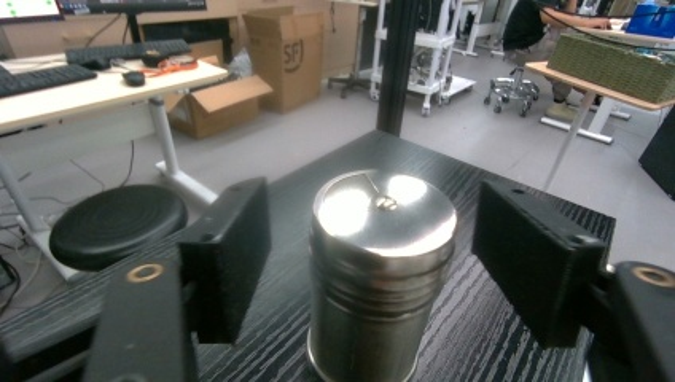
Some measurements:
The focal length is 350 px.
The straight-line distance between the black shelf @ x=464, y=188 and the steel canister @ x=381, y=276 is 0.6 feet.
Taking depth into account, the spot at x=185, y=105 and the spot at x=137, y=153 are 1.2 feet apart.
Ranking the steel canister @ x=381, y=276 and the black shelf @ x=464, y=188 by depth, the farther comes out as the black shelf.
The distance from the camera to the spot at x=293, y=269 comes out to 0.6 feet.
